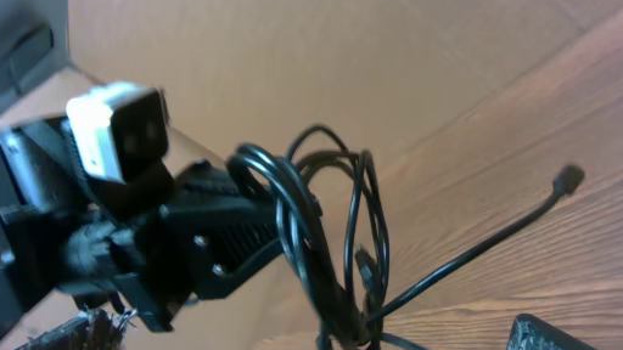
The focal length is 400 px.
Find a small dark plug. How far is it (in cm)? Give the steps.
Pixel: (568, 179)
Endpoints: (558, 194), (578, 166)
Span in the image = √((578 − 558)² + (194 − 166)²) = 34 px
Actual span ≈ 3.7 cm
Depth = focal length × actual span / span in the image = 400 × 3.7 / 34 = 43.5 cm
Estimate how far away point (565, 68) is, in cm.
54.4
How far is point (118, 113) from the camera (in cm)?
18.6
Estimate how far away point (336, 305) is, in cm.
16.1
